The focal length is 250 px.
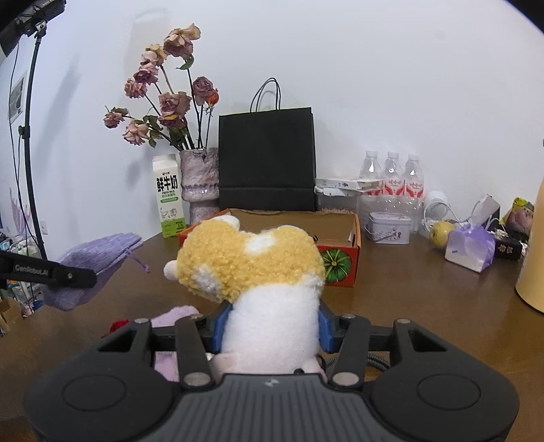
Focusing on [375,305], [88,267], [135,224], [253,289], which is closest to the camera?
[253,289]

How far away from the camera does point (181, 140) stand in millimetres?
623

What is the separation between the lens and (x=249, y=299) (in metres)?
0.120

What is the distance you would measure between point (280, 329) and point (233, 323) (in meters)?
0.022

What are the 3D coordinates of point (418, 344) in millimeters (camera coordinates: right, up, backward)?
(52, -36, -75)

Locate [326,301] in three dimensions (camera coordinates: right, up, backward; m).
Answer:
(0.079, -0.082, -0.357)

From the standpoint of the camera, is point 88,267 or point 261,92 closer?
point 88,267

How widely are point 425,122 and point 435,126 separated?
0.109ft

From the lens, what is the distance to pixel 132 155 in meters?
0.800

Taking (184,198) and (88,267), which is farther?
(184,198)

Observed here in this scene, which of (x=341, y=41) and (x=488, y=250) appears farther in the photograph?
(x=341, y=41)

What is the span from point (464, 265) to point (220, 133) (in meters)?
0.666

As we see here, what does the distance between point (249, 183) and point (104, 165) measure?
27.21 inches

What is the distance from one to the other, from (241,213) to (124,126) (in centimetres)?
62.2

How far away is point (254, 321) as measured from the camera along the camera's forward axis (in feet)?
0.358

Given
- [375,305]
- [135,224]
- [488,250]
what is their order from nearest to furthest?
[375,305] < [488,250] < [135,224]

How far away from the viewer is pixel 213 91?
47.3 centimetres

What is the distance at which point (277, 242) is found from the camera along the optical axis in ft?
0.458

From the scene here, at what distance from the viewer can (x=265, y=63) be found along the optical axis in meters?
0.604

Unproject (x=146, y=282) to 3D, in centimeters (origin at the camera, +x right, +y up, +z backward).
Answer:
(-23.6, -6.9, -42.8)

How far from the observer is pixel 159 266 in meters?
0.490

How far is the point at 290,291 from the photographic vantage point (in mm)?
122

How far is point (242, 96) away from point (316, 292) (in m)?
0.714
